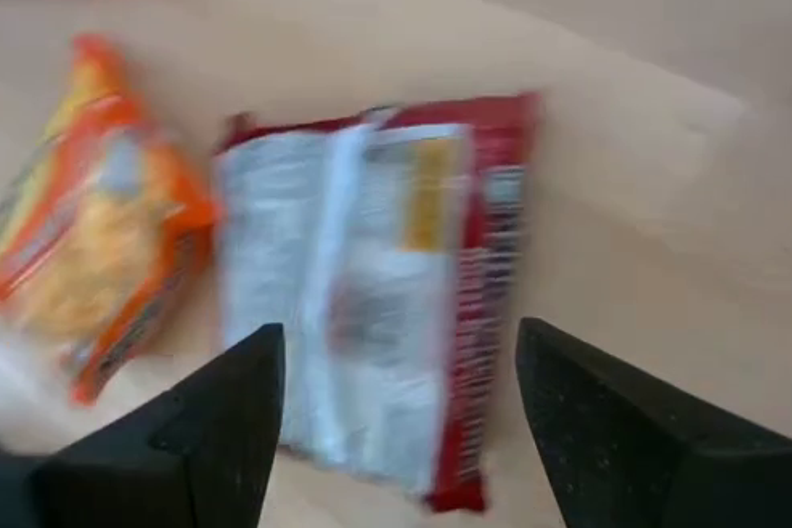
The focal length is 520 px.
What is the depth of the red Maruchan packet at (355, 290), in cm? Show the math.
Real size ~ 12.6 cm
Opposite edges: (331, 465), (382, 108)
Apparent size = sqrt((382 - 331)**2 + (465 - 108)**2) = 361 px
Distance = focal length * real size / apparent size = 520 * 12.6 / 361 = 18.1 cm
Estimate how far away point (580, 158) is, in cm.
17.0
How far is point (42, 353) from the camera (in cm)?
29.6
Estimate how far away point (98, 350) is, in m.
0.231
